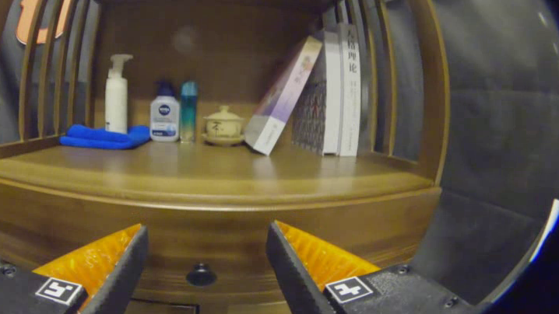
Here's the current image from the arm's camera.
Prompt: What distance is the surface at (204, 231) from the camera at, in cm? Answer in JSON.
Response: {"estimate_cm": 18.5}

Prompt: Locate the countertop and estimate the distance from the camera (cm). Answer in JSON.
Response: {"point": [202, 171], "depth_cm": 27.5}

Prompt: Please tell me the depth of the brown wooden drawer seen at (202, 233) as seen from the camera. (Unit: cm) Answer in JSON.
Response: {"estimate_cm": 18.5}

